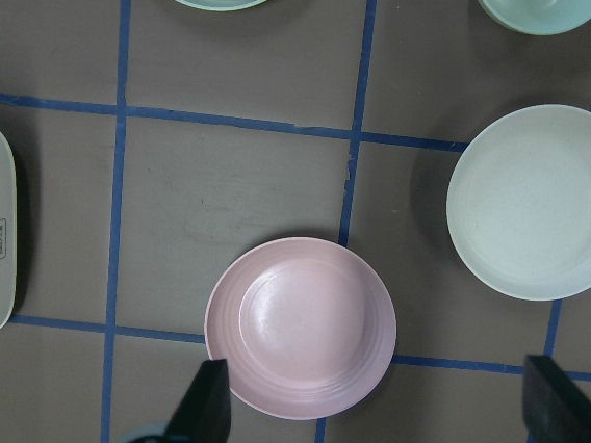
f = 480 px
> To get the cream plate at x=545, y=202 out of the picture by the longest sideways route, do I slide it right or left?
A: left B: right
A: left
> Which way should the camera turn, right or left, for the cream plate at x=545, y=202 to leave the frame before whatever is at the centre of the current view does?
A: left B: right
A: left
